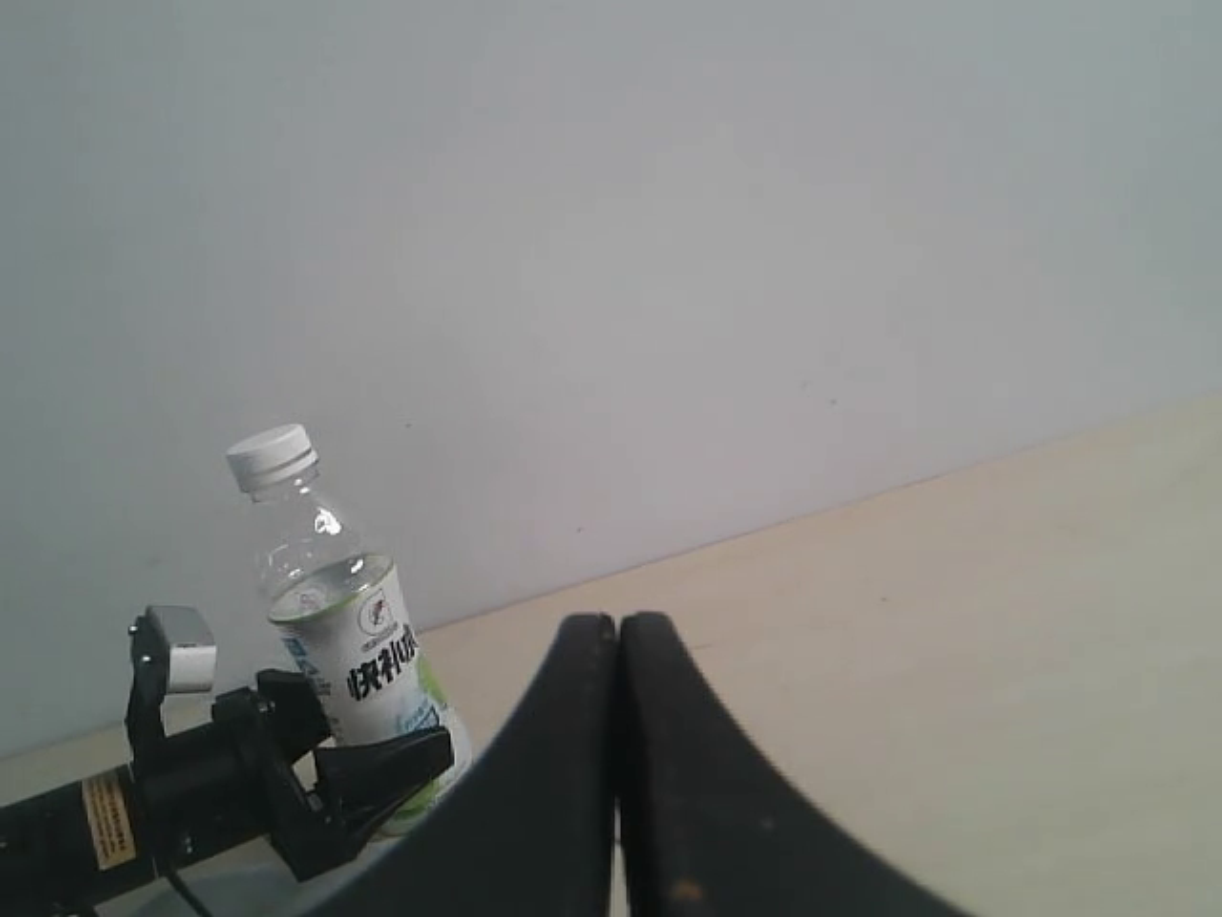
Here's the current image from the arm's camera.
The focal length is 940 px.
Q: How wide do my fingers need to spread to hold the cap at pixel (270, 461), in cm?
A: 4
Q: Tell me how far into the scene the bottle at pixel (361, 658) sits, measured from the camera. In cm, please.
A: 47
Q: Depth reading at the cap at pixel (270, 461), in cm?
A: 45
